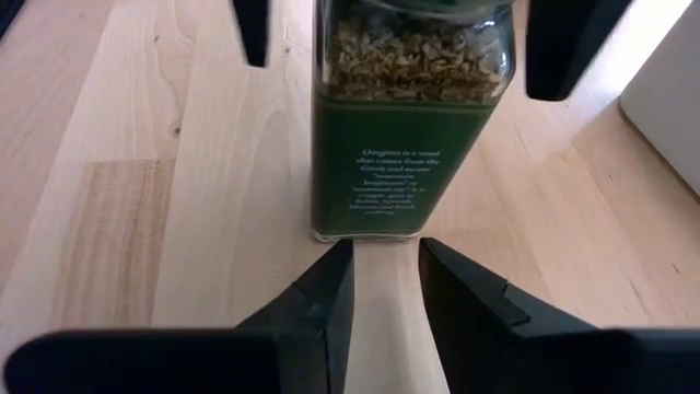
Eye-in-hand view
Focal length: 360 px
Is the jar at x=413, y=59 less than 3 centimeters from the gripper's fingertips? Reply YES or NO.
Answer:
NO.
